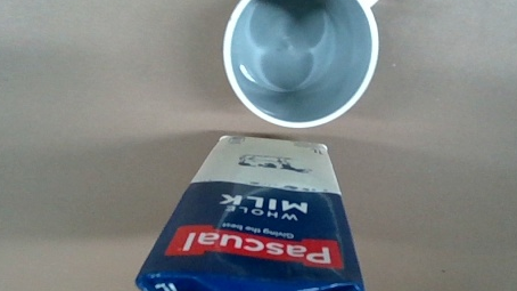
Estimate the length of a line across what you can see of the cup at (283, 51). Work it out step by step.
Physical size ~ 8.3 cm
Edge pixels: (224, 62), (377, 35)
Apparent size = sqrt((377 - 224)**2 + (62 - 35)**2) = 155 px
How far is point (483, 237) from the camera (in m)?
0.390
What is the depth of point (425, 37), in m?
0.330
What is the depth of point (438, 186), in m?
0.371
